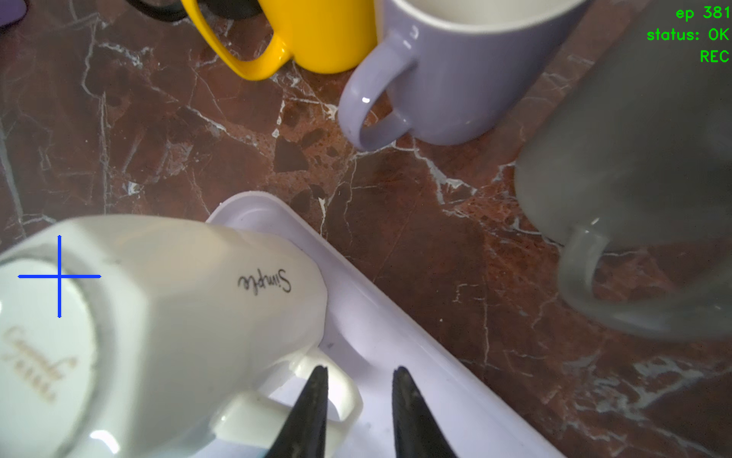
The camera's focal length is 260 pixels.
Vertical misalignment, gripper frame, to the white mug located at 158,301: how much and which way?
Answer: 4.7 cm up
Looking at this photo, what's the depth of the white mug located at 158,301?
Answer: 6.0 cm
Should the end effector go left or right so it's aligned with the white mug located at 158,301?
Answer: Left
